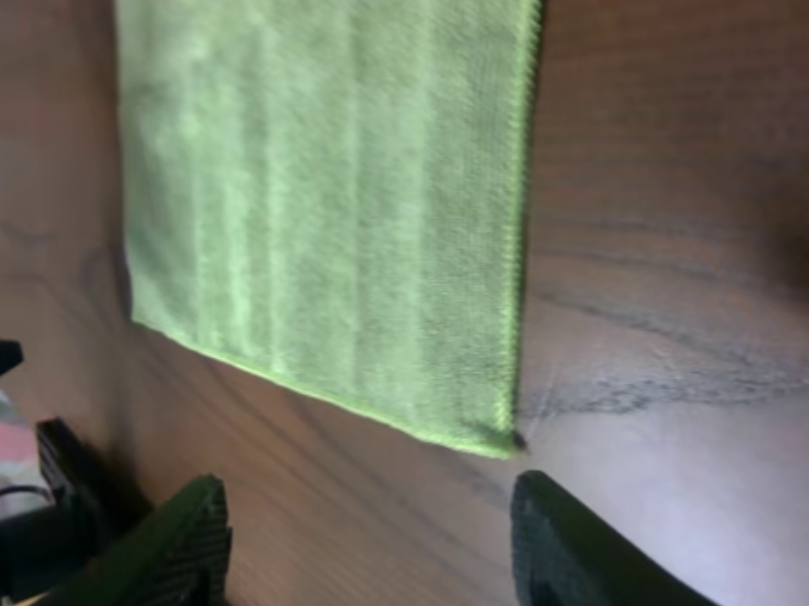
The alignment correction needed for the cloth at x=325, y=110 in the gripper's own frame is 1.5 cm left and 4.9 cm up.
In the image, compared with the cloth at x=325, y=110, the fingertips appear lower.
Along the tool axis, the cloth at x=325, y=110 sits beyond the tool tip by 15.4 cm.
